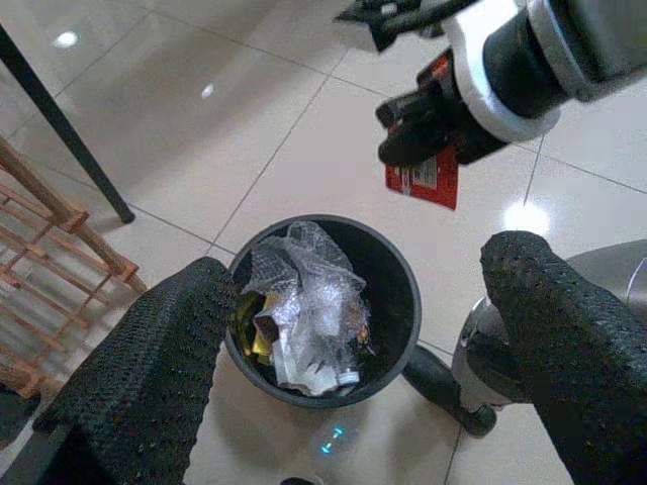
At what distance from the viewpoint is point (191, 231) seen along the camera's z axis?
823 mm

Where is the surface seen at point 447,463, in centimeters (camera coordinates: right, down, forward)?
(19.5, 36.4, 66.0)

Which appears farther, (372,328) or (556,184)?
(556,184)

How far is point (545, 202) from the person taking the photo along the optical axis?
2.968ft

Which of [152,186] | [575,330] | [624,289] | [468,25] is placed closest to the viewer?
[575,330]

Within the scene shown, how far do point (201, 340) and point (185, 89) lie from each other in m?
1.030

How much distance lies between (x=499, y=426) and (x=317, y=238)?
0.457 metres

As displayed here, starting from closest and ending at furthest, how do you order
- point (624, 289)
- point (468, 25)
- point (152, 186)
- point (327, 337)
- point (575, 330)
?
point (575, 330) → point (468, 25) → point (624, 289) → point (327, 337) → point (152, 186)

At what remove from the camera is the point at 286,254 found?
21.99 inches

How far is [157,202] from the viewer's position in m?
0.848

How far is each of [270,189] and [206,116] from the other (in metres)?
0.251

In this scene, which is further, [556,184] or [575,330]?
[556,184]

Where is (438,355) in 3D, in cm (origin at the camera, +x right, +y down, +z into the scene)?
(19.9, 20.9, 73.7)

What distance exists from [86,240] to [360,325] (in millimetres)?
413

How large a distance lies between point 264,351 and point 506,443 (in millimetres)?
434

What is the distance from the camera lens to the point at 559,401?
0.232ft

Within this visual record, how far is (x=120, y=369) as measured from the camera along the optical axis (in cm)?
6.2

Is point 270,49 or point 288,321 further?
point 270,49

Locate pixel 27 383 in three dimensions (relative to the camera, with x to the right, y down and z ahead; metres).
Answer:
(-0.436, 0.209, 0.589)

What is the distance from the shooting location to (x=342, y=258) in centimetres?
59.2

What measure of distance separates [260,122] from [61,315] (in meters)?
0.568

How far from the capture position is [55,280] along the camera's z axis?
75.3 cm

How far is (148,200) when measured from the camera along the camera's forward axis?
84.8 cm
